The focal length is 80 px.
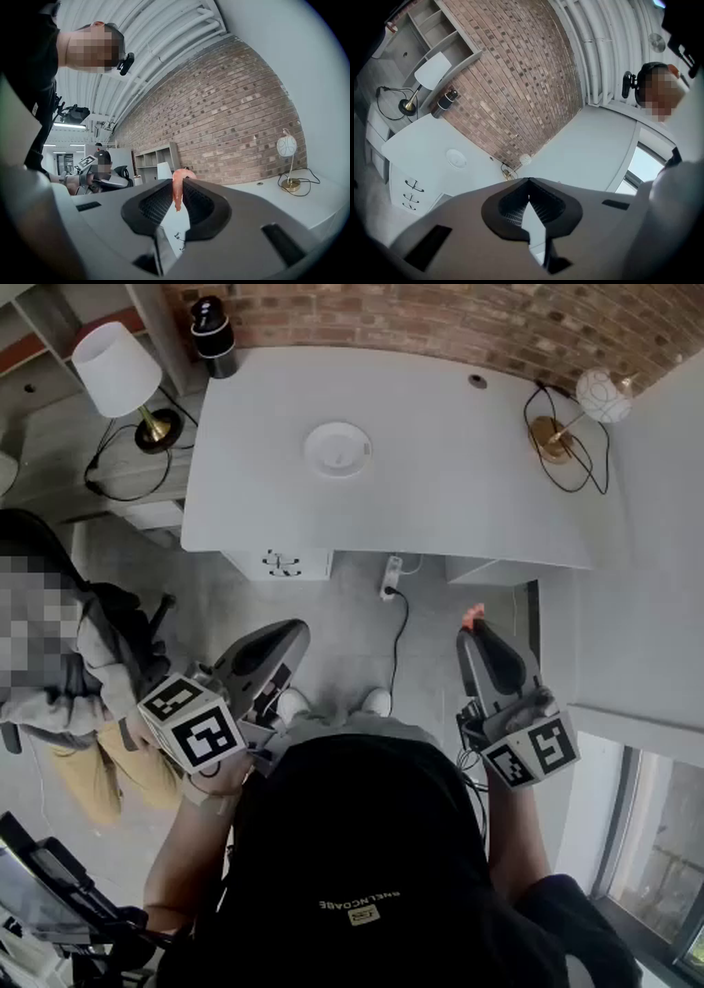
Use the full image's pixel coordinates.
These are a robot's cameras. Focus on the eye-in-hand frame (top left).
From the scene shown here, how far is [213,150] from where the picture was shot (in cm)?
79.1

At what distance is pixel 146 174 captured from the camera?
4.777 ft

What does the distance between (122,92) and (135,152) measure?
1352 millimetres

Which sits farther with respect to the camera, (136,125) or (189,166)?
(136,125)

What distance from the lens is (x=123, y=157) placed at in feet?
5.161

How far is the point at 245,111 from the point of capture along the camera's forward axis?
612 millimetres

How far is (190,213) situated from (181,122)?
3.305ft

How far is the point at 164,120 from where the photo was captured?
4.017ft

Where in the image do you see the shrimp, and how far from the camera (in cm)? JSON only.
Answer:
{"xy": [182, 177], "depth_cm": 11.3}

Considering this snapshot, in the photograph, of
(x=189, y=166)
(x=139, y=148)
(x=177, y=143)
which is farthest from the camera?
(x=139, y=148)

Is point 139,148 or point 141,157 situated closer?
point 141,157

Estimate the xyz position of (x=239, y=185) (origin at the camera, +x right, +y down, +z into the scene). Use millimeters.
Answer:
(574, 428, 590)

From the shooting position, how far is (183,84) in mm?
1044

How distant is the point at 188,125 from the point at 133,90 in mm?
1394

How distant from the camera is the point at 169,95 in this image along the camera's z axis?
3.903ft

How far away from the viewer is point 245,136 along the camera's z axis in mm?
616

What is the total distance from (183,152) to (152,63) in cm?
163.3

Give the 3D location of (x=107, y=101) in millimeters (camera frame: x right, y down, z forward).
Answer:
(-2059, -1120, 1915)
